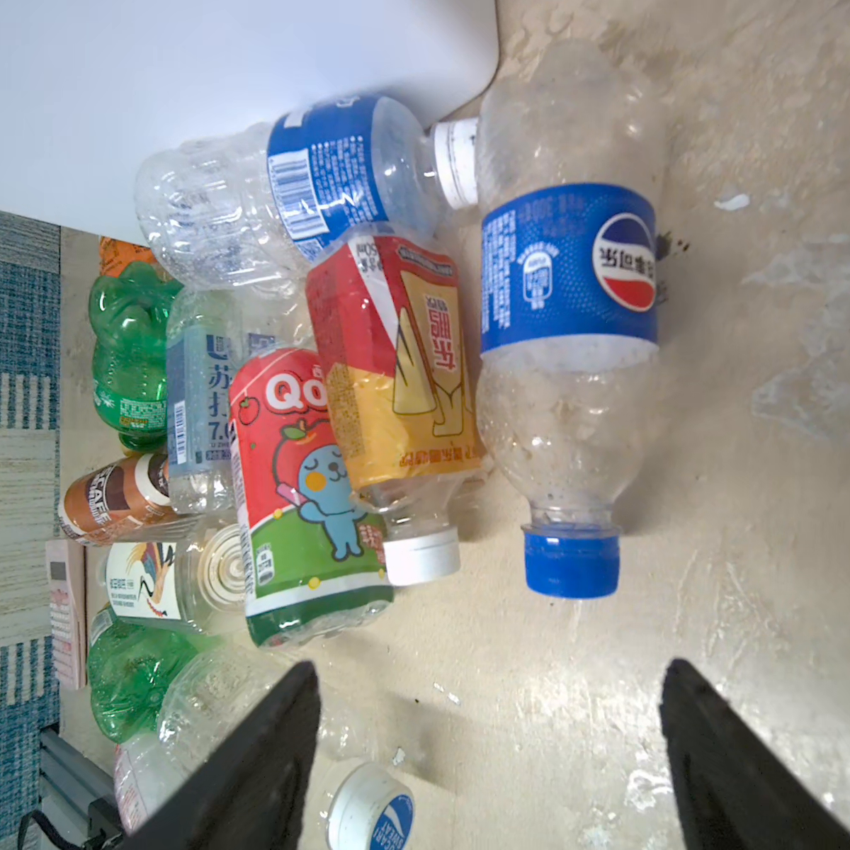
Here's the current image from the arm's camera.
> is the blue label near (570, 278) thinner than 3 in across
yep
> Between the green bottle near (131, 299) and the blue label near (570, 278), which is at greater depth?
The green bottle, I'd say.
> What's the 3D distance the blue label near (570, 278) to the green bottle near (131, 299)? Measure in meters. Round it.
~0.30 m
